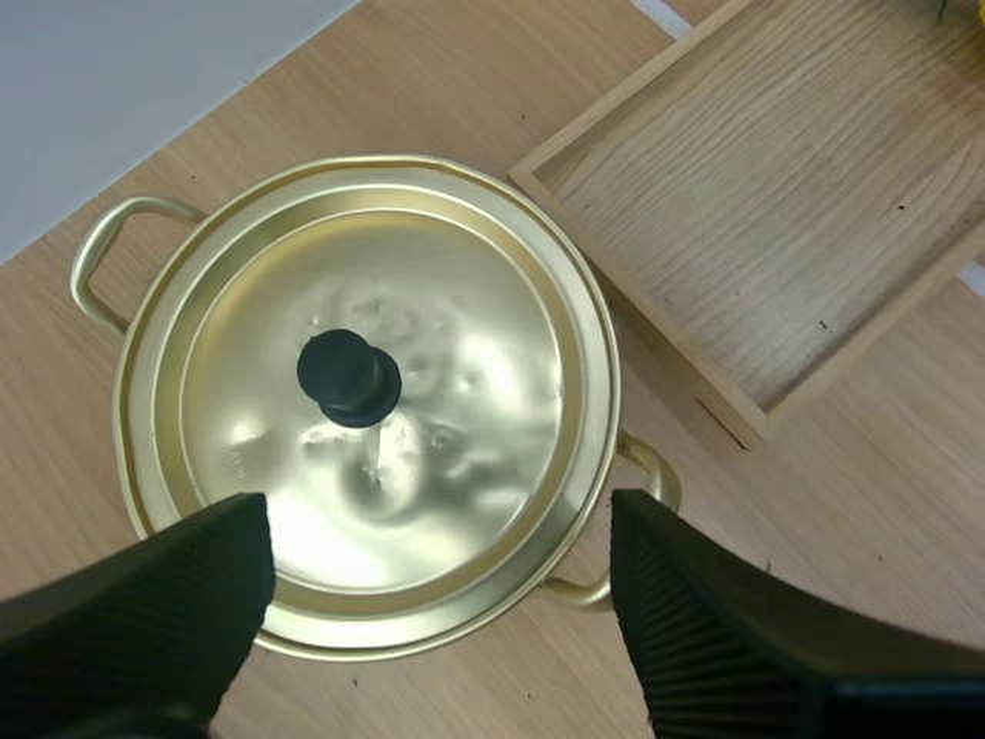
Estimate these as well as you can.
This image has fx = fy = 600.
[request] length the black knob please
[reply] 3.5 centimetres
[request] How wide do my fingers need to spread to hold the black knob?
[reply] 2.4 centimetres
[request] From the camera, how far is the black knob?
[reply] 17.4 centimetres
